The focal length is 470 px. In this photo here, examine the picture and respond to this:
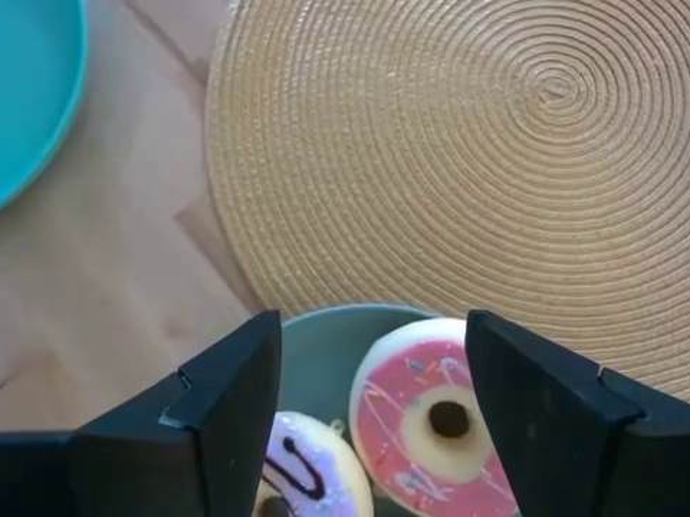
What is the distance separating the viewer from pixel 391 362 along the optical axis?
0.18 meters

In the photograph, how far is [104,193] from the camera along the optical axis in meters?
0.24

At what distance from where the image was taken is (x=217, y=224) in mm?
240

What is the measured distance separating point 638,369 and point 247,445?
0.692ft

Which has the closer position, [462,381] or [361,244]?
[462,381]

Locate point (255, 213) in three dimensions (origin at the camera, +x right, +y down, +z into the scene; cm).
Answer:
(-4.6, -2.3, 24.0)

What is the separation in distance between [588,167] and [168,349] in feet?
0.75

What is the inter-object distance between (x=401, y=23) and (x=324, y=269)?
0.14 meters

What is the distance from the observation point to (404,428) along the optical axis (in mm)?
184

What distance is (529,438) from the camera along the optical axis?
81 millimetres

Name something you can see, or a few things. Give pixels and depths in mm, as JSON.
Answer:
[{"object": "white-purple donut", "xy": [301, 474], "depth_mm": 179}, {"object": "pink donut", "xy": [436, 418], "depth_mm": 188}, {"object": "grey-blue plate", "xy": [329, 338], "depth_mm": 215}]

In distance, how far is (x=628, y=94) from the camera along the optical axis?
0.24m

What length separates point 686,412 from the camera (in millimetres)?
63

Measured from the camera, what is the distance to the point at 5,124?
0.25 meters

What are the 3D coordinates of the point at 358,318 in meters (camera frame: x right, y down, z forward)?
(0.006, 0.027, 0.212)

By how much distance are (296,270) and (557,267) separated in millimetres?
128

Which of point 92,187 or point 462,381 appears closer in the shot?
point 462,381
